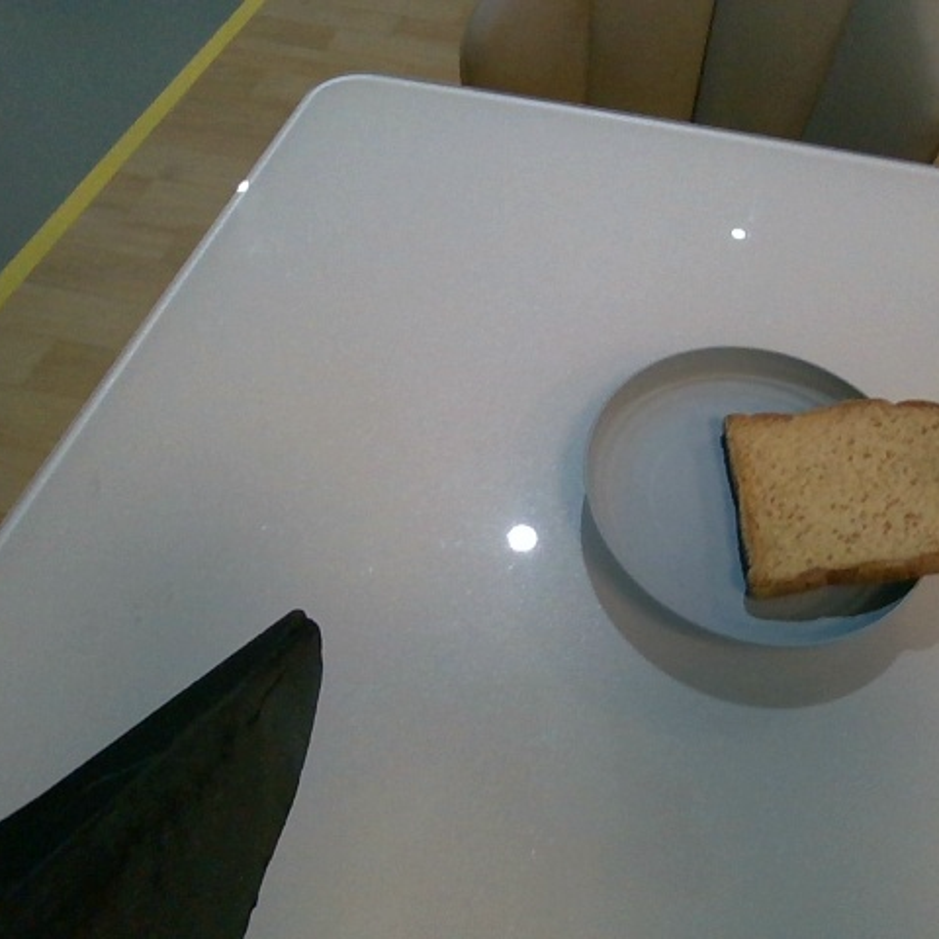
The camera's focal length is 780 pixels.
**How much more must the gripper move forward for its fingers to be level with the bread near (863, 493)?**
~29.1cm

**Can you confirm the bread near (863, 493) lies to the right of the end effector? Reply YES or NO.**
YES

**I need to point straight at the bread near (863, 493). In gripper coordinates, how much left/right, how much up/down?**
15.5cm right; 15.2cm down

